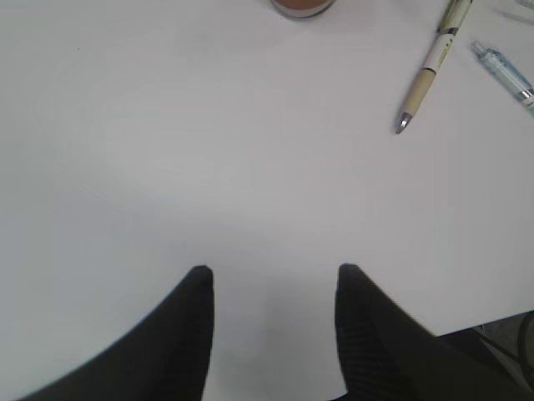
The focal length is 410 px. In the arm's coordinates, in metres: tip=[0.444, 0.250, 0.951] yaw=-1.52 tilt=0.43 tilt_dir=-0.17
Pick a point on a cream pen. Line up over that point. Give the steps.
Cream pen: at (431, 62)
Spot straight below the gripper: (245, 241)
Error right in the image ≈ 0.143 m
Error up in the image ≈ 0.140 m
Image right, in the arm's axes = (cos(yaw), sin(yaw)) = (cos(-1.52), sin(-1.52)) = (0.051, -0.999)
Image up, in the arm's axes = (-sin(yaw), cos(yaw)) = (0.999, 0.051)
Move = error right × image right + error up × image up = 0.143 × (0.051, -0.999) + 0.140 × (0.999, 0.051) = (0.147, -0.136) m
Target = tip + move = (0.444, 0.250) + (0.147, -0.136) = (0.591, 0.114) m
Distance to move = √(0.147² + (-0.136)²) = 0.200 m
Lined up before moving (within 0.02 m)? 0.200 ≥ 0.02, so no
